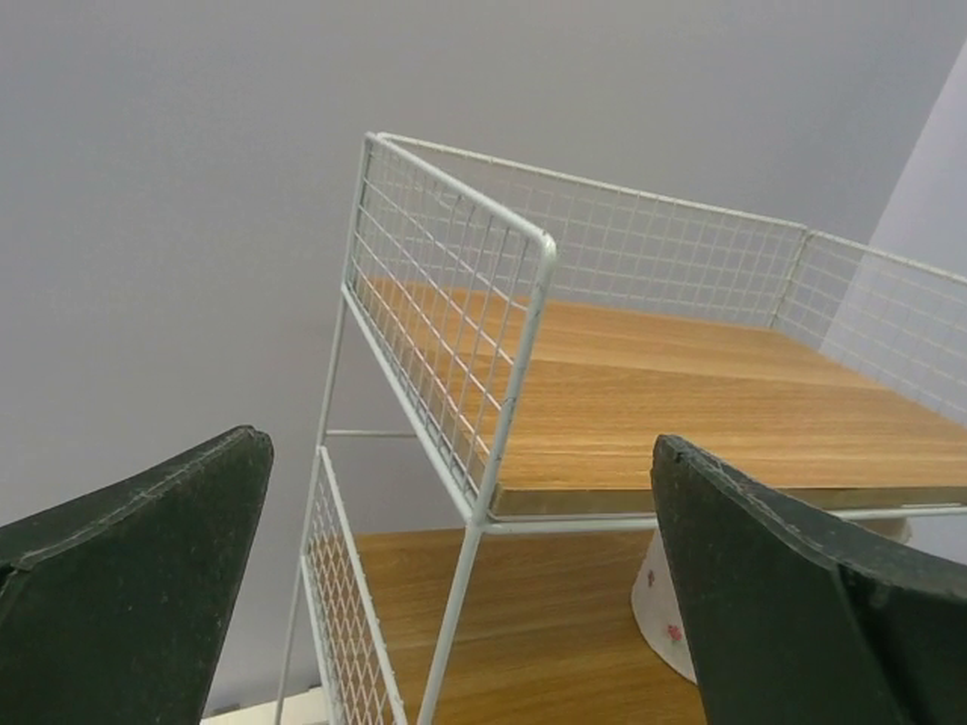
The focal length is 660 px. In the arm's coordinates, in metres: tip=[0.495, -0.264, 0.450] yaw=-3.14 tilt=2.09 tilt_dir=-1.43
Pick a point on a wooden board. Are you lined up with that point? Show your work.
Wooden board: at (641, 376)
Where the gripper would land if lowered straight down: (442, 502)
Gap right in the image: about 0.078 m
Gap up in the image: about 0.129 m
Image right, in the arm's axes = (cos(yaw), sin(yaw)) = (cos(-3.14), sin(-3.14)) = (-1.000, -0.002)
Image up, in the arm's axes = (-sin(yaw), cos(yaw)) = (0.002, -1.000)
Move = gap right * image right + gap up * image up = 0.078 * (-1.000, -0.002) + 0.129 * (0.002, -1.000) = (-0.078, -0.129) m
New position = tip + move = (0.495, -0.264) + (-0.078, -0.129) = (0.417, -0.393) m
Length of the move = sqrt((-0.078)^2 + (-0.129)^2) = 0.151 m
Lined up (within 0.02 m)? 0.151 >= 0.02, so no
